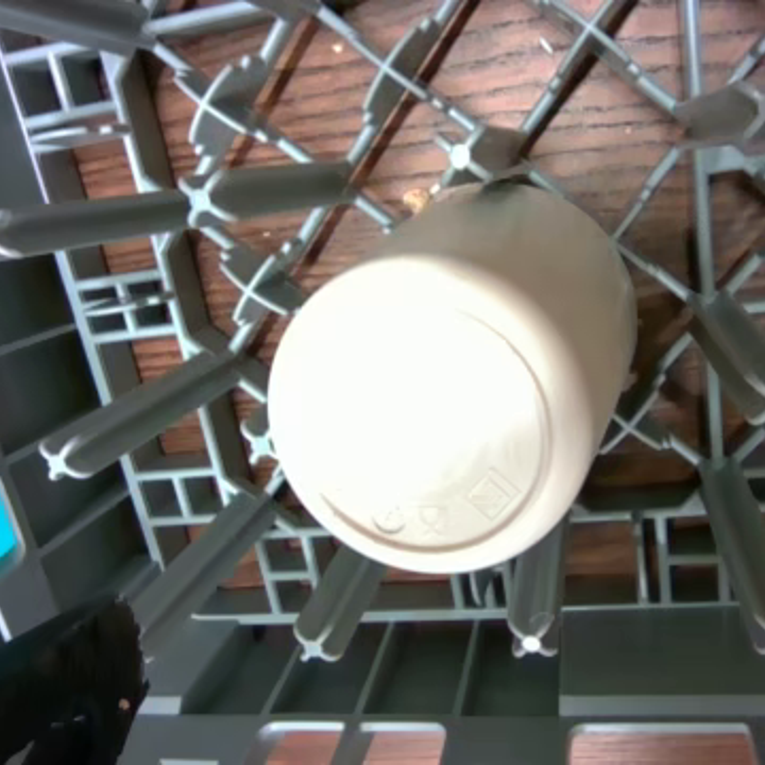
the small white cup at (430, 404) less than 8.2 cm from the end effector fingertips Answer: yes
